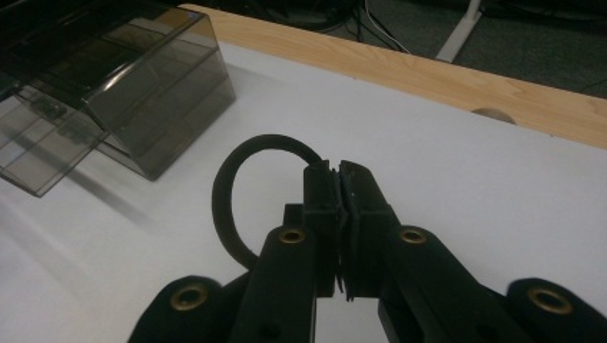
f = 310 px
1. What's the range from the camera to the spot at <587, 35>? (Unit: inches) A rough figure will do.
About 53 in from the camera.
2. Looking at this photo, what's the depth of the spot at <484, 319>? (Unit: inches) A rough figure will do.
2 in, roughly.
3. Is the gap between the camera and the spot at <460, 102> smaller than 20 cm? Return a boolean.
false
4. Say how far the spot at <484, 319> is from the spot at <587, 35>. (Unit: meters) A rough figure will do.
Best guess: 1.86 m.
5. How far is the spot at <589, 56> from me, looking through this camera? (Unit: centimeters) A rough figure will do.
About 126 cm from the camera.
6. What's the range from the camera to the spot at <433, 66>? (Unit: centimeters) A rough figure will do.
Maybe 40 cm.
